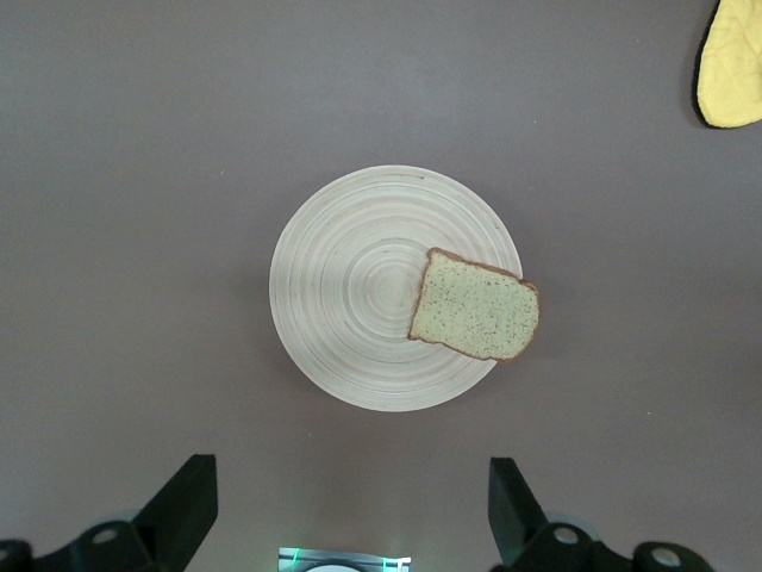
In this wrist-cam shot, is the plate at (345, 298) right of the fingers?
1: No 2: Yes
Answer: 1: No
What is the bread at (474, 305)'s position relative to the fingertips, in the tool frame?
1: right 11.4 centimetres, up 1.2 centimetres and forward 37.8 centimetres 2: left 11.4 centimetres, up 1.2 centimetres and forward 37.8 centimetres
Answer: 1: right 11.4 centimetres, up 1.2 centimetres and forward 37.8 centimetres
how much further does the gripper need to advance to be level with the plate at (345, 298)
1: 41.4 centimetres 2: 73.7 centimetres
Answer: 1: 41.4 centimetres
